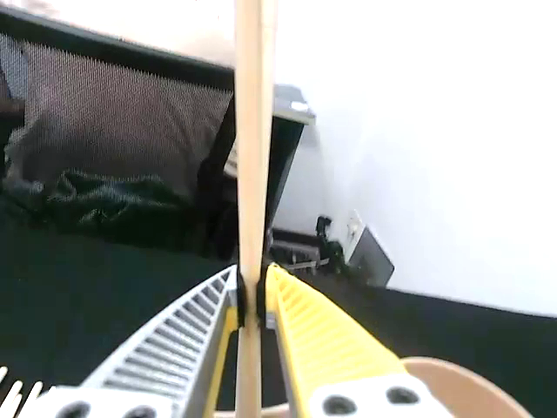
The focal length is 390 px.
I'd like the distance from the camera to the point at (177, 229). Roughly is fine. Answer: 72 cm
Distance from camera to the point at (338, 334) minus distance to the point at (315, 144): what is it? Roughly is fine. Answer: -155 cm
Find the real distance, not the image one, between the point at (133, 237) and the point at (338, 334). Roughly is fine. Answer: 63 cm
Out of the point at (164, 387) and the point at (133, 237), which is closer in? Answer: the point at (164, 387)
